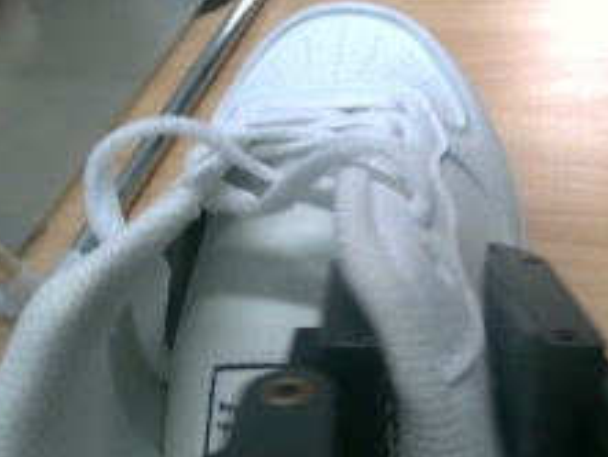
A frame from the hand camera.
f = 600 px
<question>Pixel (158,147) or pixel (419,439): which one is farther away from the camera?</question>
<answer>Pixel (158,147)</answer>
<question>Which has the larger distance to the camera, pixel (125,207) or pixel (301,249)?</question>
<answer>Pixel (125,207)</answer>
<question>Along the viewing direction, how far away is pixel (471,364), in cm?</question>
<answer>Around 8 centimeters</answer>
